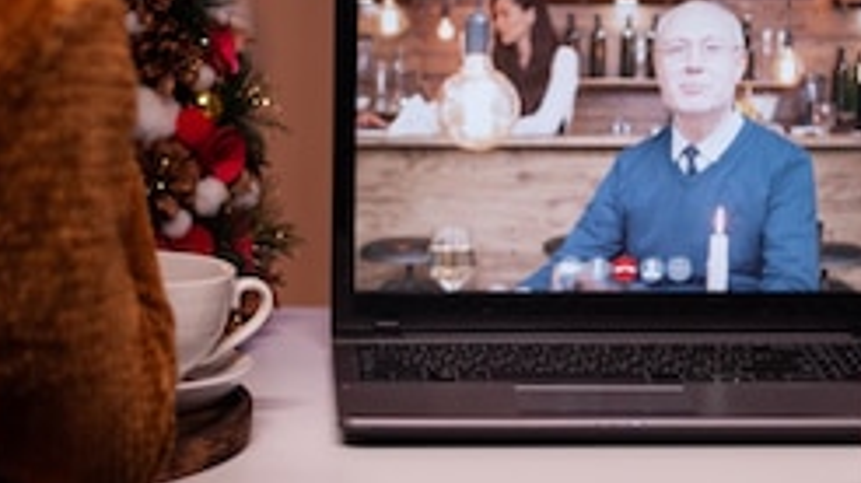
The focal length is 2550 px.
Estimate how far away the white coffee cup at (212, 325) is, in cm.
145.4
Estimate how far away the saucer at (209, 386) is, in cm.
145.1
